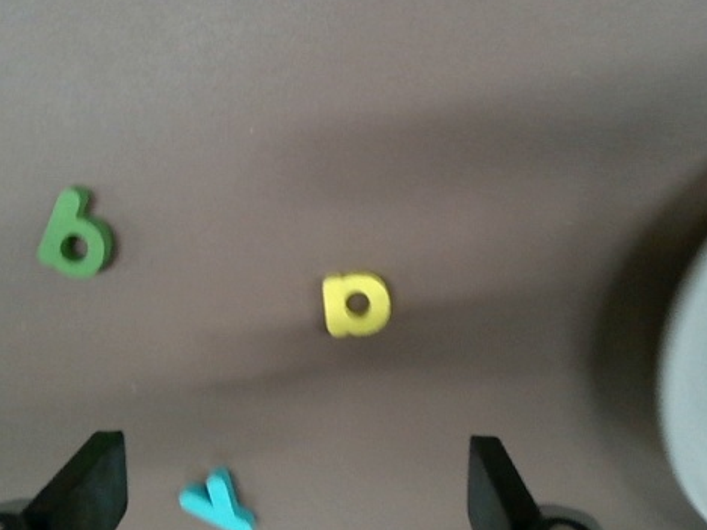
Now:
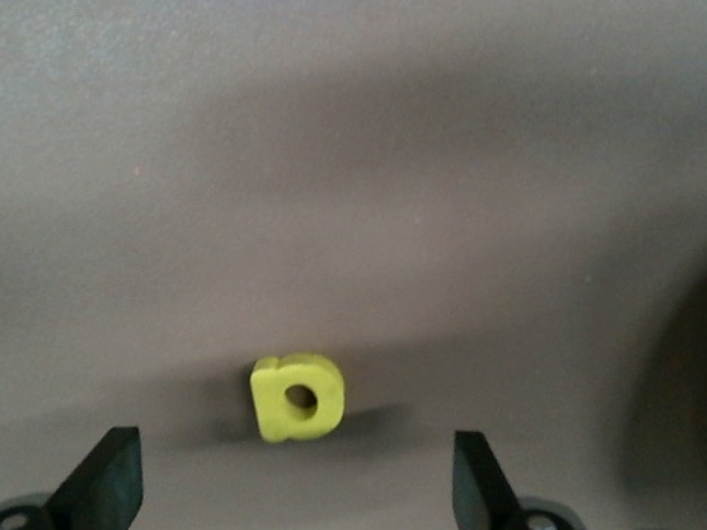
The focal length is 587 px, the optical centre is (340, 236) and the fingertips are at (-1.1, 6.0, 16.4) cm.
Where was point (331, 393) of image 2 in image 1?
[380, 300]
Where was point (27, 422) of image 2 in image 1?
[153, 319]
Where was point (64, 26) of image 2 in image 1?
[209, 28]
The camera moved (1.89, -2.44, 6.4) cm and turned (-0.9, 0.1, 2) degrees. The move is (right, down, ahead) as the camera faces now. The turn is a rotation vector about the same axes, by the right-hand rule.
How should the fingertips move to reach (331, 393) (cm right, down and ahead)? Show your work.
Same point in image 1: (380, 300)
Lens distortion: small
Without the rotation = (380, 300) rotated by (0.9, -0.1, -2) degrees = (381, 289)
Parallax in y = 289 - 393 = -104 px
Pixels from centre = 289 - 236 = 53 px
Depth = (focal length · move down - pixels from centre · move ahead) / parallax = (587 · (-2.44) - 53 · 6.4) / (-104) = (-1432.28 - 339.2) / (-104) = -1771.48 / (-104) = 17.0 cm
Right of the camera = (x - centre x) · depth / focal length = (331 - 340) · 17.0 / 587 = -0.3 cm
Down from the camera = (y - centre y) · depth / focal length = (393 - 236) · 17.0 / 587 = 4.5 cm
From the fingertips = (right, down, depth) - fingertips = (-0.3, 4.5, 17.0) - (-1.1, 6.0, 16.4) = (0.8, -1.5, 0.6) cm
Between the fingers? maybe
